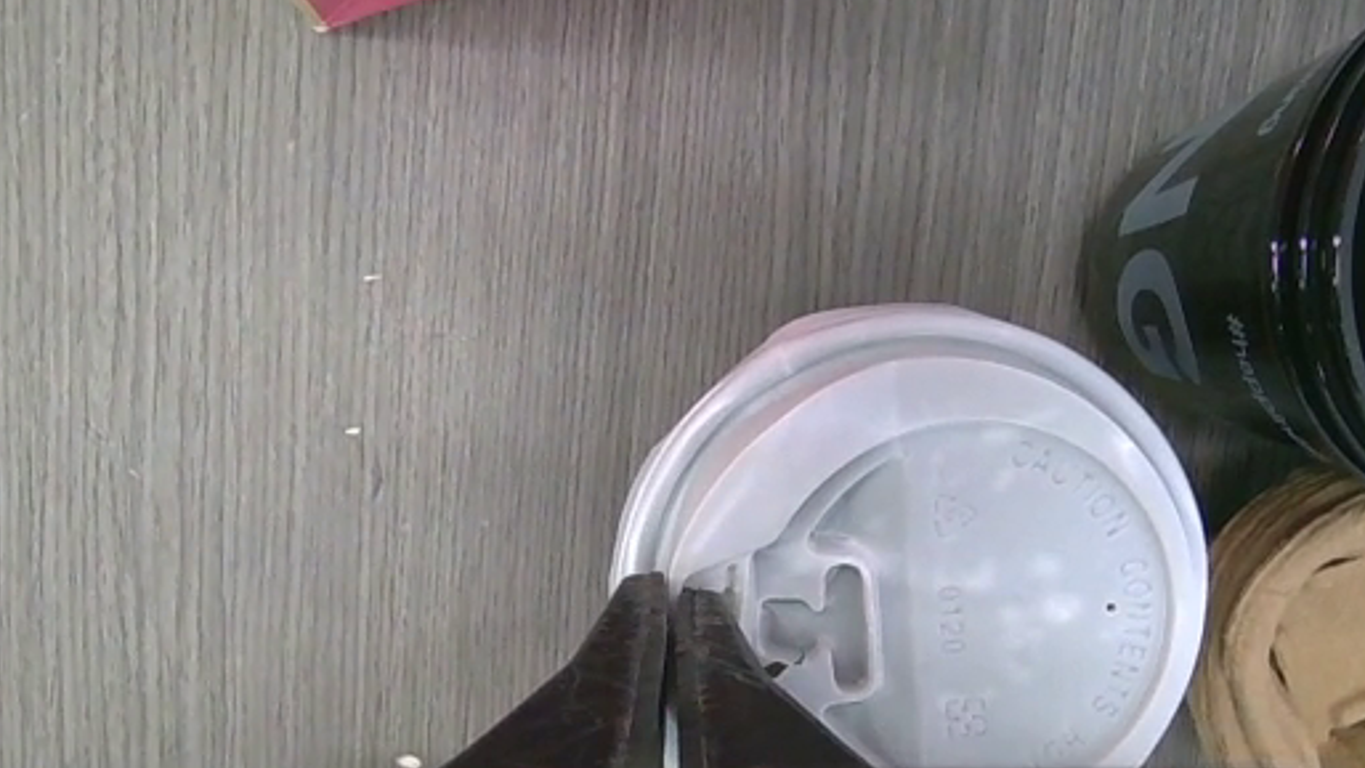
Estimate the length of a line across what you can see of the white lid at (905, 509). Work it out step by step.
True size: about 8.7 cm
Endpoints: (725, 380), (1177, 703)
Apparent size = sqrt((1177 - 725)^2 + (703 - 380)^2) = 556 px
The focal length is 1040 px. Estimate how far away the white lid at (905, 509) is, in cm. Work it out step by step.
Depth = focal length * true size / apparent size = 1040 * 8.7 / 556 = 16.3 cm
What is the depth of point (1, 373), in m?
0.23
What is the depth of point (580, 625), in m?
0.25
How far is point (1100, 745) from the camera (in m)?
0.16
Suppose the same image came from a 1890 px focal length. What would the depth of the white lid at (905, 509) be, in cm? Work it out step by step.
Depth = focal length * true size / apparent size = 1890 * 8.7 / 556 = 29.6 cm
